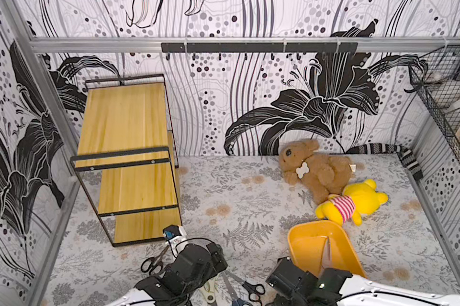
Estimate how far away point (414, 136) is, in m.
1.211
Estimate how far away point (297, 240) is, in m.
1.023
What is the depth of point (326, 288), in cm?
60.5
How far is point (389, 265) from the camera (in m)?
0.970
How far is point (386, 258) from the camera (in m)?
0.984
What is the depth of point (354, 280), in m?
0.589
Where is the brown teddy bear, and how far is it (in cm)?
(324, 176), 103.4 cm
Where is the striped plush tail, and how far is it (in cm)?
(365, 148), 123.8 cm
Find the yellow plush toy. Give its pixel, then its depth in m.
(355, 202), 1.025 m
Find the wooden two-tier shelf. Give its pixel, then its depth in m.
(129, 174), 0.957 m
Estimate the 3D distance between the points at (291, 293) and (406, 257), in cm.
49.1
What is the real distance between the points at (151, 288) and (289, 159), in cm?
64.9
